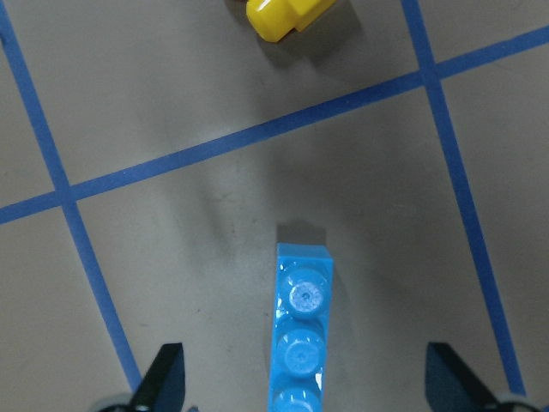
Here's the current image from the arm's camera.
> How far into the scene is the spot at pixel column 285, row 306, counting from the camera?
Approximately 210 mm
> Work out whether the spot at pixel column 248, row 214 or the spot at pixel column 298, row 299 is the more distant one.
The spot at pixel column 248, row 214
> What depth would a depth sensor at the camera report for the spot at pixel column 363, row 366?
Approximately 257 mm
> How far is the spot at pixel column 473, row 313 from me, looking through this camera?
Approximately 253 mm
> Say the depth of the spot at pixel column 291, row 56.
Approximately 237 mm
